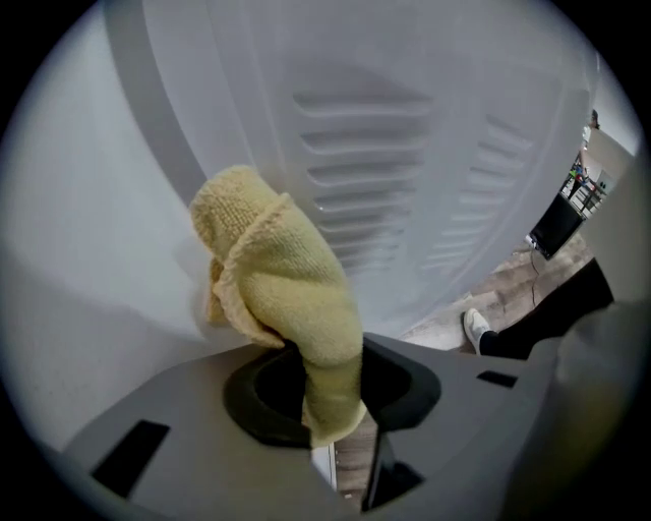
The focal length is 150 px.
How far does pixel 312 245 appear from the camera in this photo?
6.3 cm

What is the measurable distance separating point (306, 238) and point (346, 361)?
2.45 inches

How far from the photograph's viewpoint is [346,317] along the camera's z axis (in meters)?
0.070

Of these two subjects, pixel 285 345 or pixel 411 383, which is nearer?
pixel 411 383

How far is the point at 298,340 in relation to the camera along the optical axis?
64mm

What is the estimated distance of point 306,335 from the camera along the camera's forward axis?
0.063m

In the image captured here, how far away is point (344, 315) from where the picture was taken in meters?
0.069

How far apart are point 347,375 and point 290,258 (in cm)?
6.9

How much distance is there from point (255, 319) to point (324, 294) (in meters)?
0.036

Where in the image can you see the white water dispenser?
(407, 141)

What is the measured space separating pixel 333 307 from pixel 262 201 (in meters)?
0.054

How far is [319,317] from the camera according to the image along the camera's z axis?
6.3 centimetres

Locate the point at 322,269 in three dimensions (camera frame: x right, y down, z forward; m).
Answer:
(-0.001, 0.005, 0.065)

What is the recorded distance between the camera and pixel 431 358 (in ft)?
0.175

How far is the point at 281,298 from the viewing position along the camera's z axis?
6.0 centimetres

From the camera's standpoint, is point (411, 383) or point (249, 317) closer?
point (411, 383)

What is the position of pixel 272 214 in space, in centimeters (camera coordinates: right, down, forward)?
(-2.0, -1.7, 5.5)

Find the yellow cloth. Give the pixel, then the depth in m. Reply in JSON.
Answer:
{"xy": [281, 281], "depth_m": 0.062}
